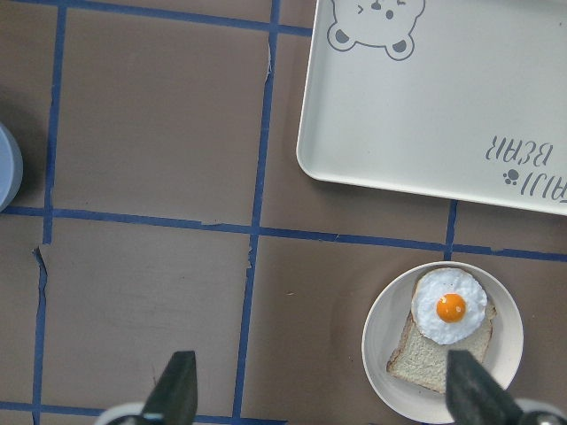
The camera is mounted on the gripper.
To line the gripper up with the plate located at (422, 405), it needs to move 15.4 centimeters right.
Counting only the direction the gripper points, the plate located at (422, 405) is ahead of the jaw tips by 32.8 centimeters.
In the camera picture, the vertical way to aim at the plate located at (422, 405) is down.
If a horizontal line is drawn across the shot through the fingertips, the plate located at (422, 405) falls below it.
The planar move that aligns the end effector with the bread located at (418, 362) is 14.6 centimeters right and 16.0 centimeters down.
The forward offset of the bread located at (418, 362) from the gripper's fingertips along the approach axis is 32.2 centimeters.
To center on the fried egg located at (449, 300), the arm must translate right.
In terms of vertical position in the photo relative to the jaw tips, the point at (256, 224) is further up.
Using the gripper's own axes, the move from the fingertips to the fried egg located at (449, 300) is 17.6 centimeters right, 7.9 centimeters down and 31.3 centimeters forward.
